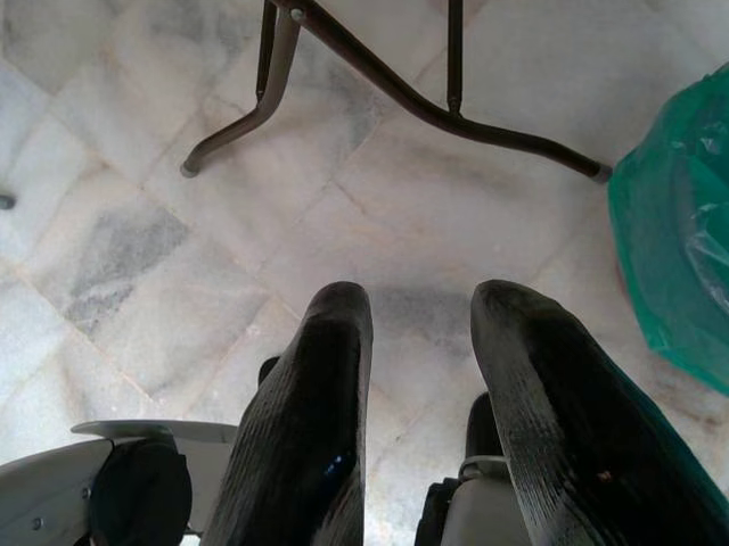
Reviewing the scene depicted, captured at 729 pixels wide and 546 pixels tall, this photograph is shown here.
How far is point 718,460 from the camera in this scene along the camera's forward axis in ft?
1.861

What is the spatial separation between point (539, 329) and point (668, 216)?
0.373 meters

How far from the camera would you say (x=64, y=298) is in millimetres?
788

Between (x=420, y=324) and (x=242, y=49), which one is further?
(x=242, y=49)

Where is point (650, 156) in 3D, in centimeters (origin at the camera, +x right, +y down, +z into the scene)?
(25.4, -9.9, 40.5)

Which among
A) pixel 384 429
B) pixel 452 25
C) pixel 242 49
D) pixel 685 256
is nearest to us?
pixel 685 256

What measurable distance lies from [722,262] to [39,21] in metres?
1.200

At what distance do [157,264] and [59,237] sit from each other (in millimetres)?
215

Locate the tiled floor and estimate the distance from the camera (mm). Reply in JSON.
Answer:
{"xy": [136, 172], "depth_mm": 801}

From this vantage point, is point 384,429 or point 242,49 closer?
point 384,429

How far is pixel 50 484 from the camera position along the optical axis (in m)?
0.276

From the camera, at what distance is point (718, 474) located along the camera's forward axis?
1.862 feet

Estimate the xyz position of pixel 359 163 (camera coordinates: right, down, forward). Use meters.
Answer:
(-0.009, -0.162, 0.712)

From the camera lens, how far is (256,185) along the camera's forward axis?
2.436 feet

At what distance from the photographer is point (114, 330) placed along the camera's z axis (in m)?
0.756

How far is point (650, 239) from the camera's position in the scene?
0.394 metres

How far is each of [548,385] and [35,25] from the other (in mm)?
1214

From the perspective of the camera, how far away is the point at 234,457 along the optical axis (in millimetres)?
64
